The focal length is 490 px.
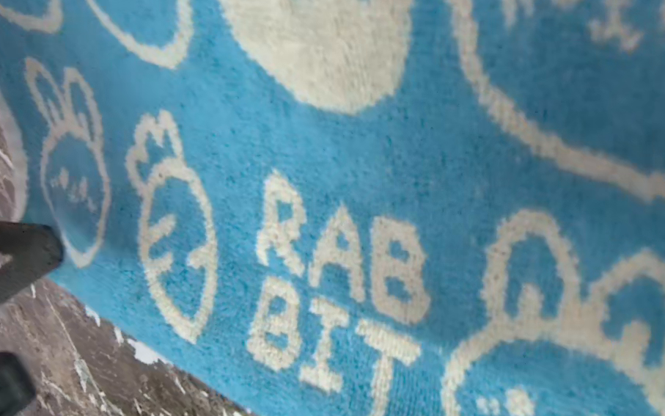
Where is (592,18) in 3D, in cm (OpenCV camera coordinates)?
(4.2, -2.9, 7.3)

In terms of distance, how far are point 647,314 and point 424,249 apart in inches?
1.87

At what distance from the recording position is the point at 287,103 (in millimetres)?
124

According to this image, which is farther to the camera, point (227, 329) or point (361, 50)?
point (227, 329)

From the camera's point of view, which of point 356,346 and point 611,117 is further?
point 356,346

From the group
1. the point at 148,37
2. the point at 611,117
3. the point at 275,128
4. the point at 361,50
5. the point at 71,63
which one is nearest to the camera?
the point at 611,117

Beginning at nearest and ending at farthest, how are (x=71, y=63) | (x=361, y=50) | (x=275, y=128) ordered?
(x=361, y=50)
(x=275, y=128)
(x=71, y=63)

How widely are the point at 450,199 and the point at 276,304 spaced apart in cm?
7.1

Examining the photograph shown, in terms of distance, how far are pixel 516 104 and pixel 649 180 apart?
0.03m

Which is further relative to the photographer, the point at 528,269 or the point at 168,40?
the point at 168,40

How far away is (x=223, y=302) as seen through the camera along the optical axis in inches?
6.71

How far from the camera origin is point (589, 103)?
0.08 meters

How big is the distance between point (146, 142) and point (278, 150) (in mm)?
60

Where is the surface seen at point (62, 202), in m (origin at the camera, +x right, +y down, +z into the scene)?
(-0.109, -0.002, 0.236)

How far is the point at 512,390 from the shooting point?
102 millimetres

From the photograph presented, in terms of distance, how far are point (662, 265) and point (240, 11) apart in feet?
0.35

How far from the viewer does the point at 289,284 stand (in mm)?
145

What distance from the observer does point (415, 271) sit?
112mm

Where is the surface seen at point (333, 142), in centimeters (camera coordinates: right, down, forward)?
(0.1, -1.4, 11.8)

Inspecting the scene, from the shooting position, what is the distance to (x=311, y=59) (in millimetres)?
114

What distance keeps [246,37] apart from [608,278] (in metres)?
0.10

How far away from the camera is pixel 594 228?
0.08m

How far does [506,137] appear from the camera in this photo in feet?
0.29
